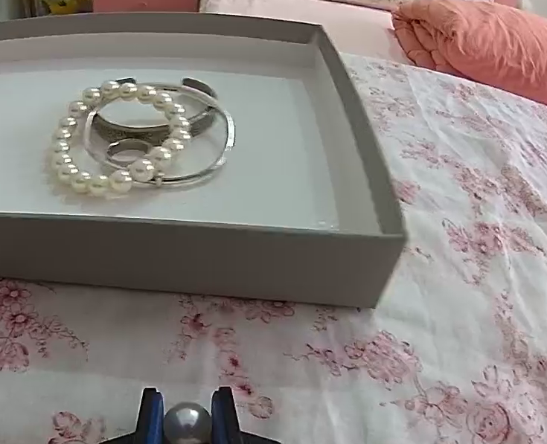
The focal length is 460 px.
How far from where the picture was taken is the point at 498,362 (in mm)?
149

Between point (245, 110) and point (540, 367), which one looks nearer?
point (540, 367)

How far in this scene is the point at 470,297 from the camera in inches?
6.71

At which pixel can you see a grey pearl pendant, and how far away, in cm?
[187, 428], 10.6 cm

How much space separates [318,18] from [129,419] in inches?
56.27

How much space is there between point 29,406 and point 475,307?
0.531 feet

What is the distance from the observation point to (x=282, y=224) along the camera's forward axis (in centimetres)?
18.2

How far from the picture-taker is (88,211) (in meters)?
0.17

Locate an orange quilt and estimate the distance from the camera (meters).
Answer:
(524, 52), 0.937 meters

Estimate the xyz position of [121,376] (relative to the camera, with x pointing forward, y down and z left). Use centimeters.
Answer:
(12.5, 4.5, 4.4)

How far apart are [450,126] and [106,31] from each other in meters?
0.23

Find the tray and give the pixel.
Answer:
[70, 260]

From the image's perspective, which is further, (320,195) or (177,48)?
(177,48)

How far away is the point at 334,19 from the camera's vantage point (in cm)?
136.5

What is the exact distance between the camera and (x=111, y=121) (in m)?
0.22

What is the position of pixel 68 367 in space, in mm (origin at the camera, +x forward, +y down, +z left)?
(124, 43, 61)

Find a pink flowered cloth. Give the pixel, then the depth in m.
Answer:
(524, 364), 0.150 m

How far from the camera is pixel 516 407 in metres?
0.14

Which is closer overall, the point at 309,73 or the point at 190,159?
the point at 190,159

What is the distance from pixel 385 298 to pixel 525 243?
9.5cm

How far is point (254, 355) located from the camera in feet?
0.45
